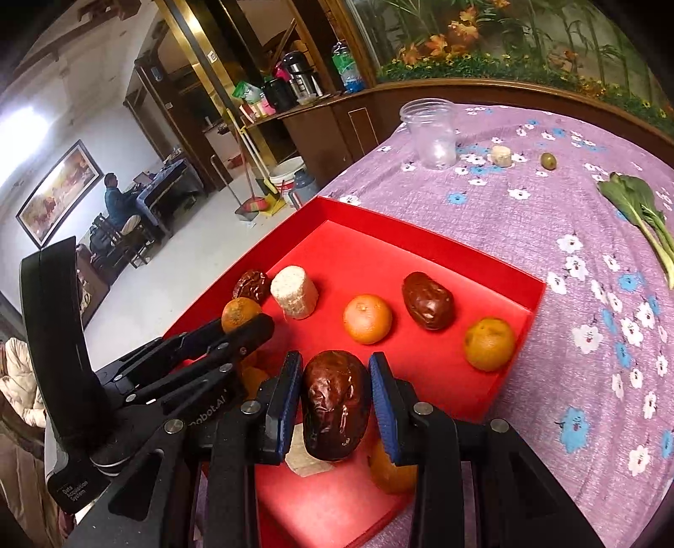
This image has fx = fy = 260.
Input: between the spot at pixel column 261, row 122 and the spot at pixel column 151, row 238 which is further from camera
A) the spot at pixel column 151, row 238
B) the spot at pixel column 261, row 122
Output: A) the spot at pixel column 151, row 238
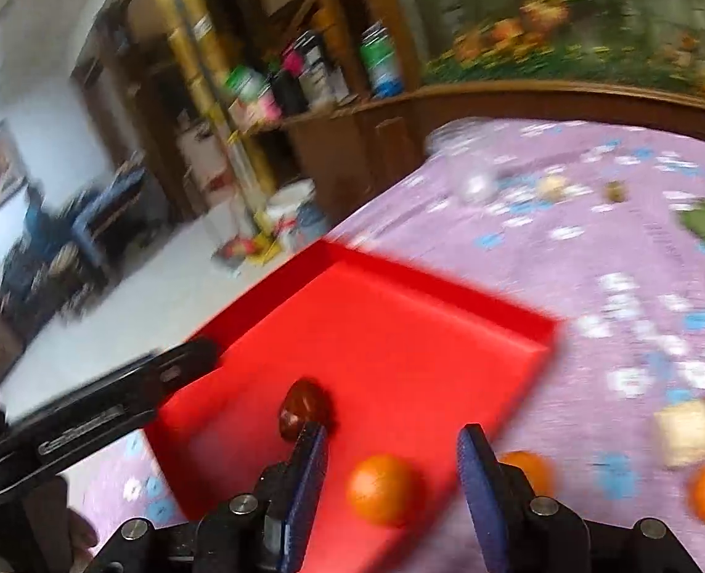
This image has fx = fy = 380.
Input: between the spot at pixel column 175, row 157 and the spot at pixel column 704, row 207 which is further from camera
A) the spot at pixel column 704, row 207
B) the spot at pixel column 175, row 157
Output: B) the spot at pixel column 175, row 157
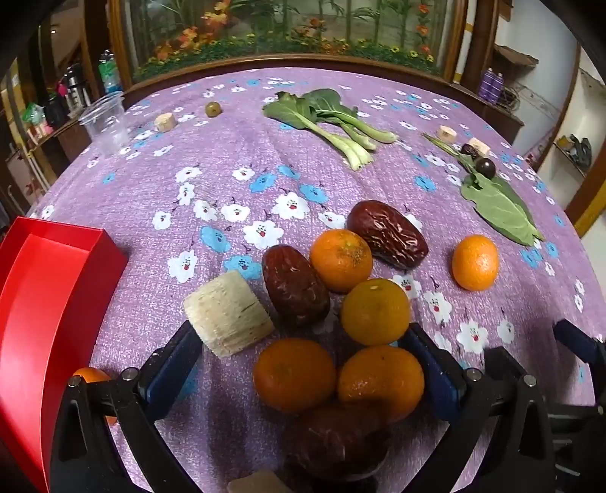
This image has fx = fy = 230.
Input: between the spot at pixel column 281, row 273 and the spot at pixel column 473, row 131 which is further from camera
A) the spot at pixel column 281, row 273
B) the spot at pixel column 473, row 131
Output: B) the spot at pixel column 473, row 131
